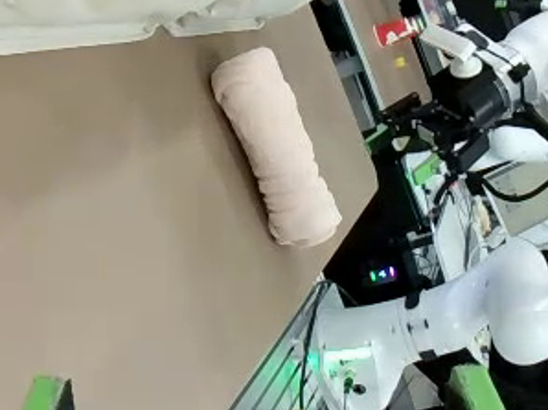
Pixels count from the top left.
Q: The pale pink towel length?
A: 0.207 m
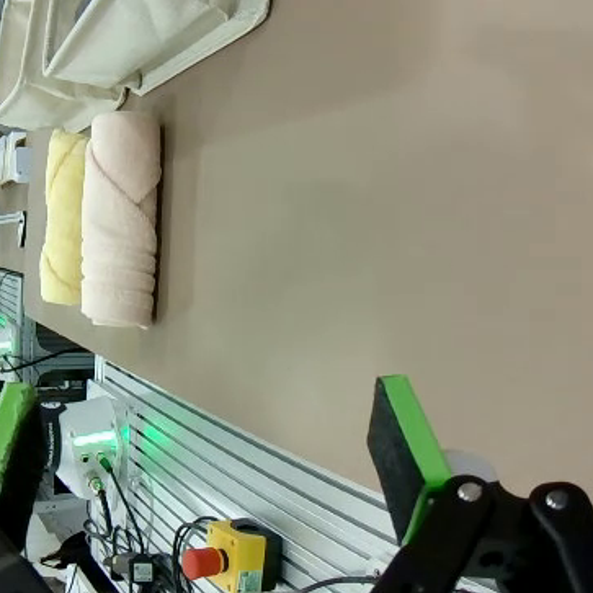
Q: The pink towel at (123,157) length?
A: 0.209 m
